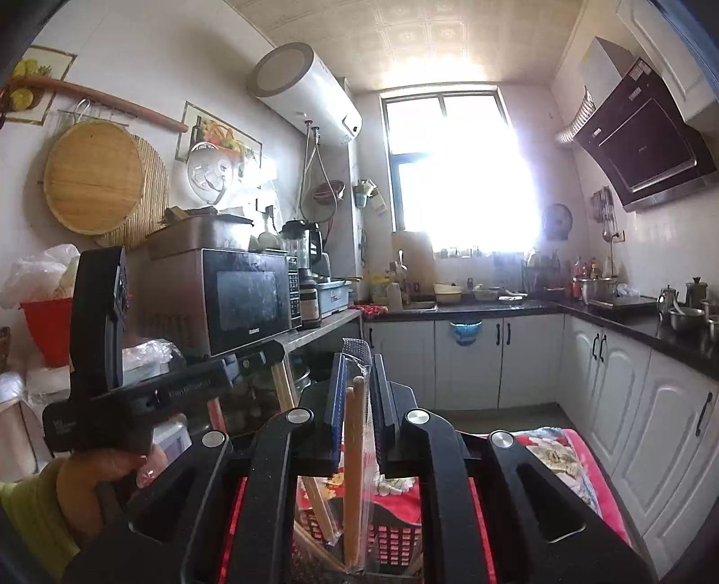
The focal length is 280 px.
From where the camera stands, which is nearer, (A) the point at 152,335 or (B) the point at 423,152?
(A) the point at 152,335

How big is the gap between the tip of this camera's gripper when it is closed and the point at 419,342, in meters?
1.51

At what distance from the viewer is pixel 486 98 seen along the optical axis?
73.84 inches

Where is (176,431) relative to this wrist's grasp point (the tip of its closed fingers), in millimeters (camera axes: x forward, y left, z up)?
(305, 381, -250)

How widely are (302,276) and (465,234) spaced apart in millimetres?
1475

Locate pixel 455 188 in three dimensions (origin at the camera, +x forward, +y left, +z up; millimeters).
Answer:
(2032, -799, 868)

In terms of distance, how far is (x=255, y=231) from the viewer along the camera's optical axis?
1.32 metres

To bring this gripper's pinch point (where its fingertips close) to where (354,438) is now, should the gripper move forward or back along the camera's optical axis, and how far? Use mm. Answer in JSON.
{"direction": "back", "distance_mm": 36}

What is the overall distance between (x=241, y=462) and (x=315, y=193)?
1.91m

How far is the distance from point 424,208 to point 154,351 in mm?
2118

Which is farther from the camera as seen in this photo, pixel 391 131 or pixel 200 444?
pixel 391 131

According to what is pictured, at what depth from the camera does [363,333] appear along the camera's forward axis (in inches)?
65.09

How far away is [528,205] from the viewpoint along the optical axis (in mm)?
1783

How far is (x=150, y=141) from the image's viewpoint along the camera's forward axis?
0.66 metres

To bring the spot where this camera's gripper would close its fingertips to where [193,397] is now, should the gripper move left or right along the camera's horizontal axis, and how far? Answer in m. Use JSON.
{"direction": "left", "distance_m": 0.081}

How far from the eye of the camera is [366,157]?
2.13 metres

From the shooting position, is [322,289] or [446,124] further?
[446,124]

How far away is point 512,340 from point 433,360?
48.9 centimetres

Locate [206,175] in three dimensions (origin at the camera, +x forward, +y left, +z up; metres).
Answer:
(0.904, 0.597, 0.476)

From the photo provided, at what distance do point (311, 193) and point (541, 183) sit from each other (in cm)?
180.6

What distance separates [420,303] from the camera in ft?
6.41

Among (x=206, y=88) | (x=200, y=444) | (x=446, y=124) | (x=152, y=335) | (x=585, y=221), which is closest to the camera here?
(x=200, y=444)

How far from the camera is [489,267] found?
1.92m

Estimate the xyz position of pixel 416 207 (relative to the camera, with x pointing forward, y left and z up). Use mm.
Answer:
(2150, -487, 722)

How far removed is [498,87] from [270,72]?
79.52 inches

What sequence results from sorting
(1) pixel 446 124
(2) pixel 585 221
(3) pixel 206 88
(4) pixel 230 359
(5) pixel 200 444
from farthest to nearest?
(1) pixel 446 124 → (2) pixel 585 221 → (3) pixel 206 88 → (4) pixel 230 359 → (5) pixel 200 444

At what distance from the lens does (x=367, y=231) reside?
2149 mm
